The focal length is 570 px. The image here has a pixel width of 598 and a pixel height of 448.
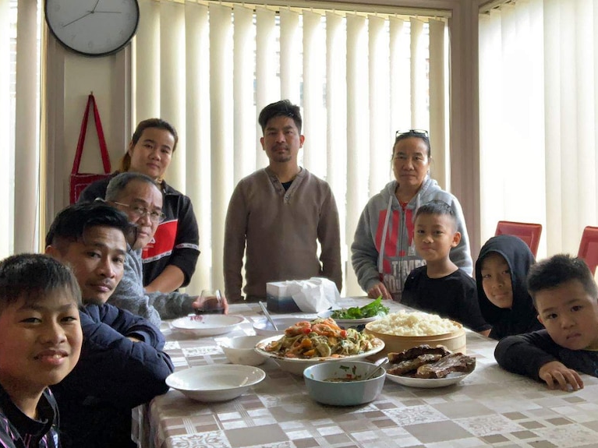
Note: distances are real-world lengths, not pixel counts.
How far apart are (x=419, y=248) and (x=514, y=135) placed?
4.69 ft

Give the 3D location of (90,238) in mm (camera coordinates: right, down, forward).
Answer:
(-538, 38, 1478)

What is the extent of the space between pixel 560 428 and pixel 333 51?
2863 millimetres

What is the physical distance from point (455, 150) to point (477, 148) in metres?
0.14

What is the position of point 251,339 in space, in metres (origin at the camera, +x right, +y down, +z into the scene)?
(-0.13, 0.32, 1.58)

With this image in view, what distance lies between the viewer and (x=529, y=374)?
4.27 feet

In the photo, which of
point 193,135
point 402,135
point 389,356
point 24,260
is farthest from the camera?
point 193,135

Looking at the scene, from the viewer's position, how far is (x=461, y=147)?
3.75m

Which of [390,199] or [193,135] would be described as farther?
[193,135]

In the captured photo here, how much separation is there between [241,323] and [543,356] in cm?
94

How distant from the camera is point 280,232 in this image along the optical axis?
2.87 meters

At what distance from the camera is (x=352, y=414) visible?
3.62 ft

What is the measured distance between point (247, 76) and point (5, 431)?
271cm

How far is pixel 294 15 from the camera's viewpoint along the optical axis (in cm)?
344

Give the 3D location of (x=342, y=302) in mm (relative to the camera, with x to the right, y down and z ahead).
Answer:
(182, 328, 2372)

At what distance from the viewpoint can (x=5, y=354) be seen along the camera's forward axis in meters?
1.04

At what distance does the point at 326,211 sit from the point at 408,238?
471 millimetres

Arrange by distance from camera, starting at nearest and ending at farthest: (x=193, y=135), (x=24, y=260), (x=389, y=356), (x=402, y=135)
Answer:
(x=24, y=260) < (x=389, y=356) < (x=402, y=135) < (x=193, y=135)

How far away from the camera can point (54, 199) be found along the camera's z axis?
312 centimetres

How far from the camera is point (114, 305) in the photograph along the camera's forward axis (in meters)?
1.73

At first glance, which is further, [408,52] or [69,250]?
[408,52]

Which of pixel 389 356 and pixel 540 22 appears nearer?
pixel 389 356

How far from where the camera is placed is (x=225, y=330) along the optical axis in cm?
180
